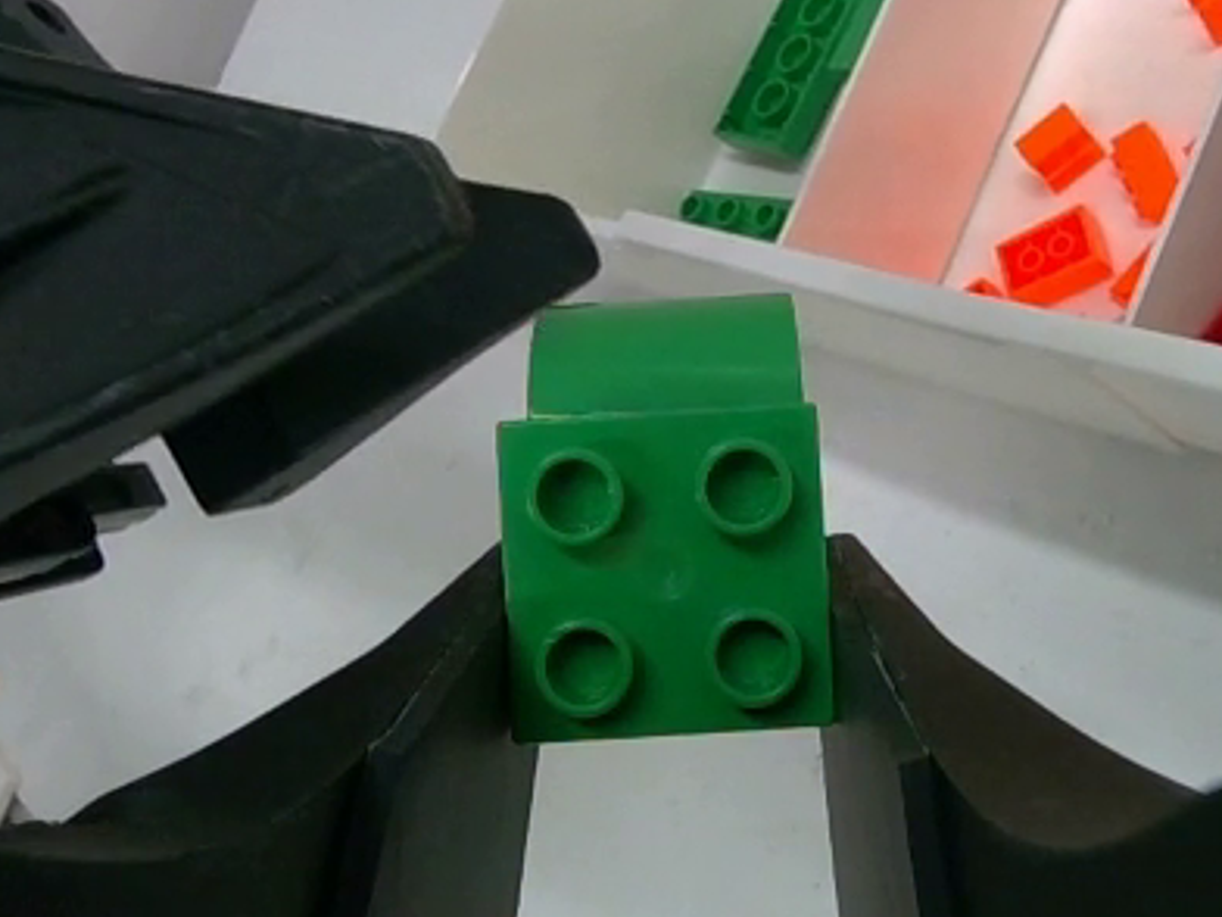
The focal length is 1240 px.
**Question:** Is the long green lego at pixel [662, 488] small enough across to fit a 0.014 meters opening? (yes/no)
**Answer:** no

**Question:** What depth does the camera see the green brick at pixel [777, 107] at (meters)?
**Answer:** 0.373 meters

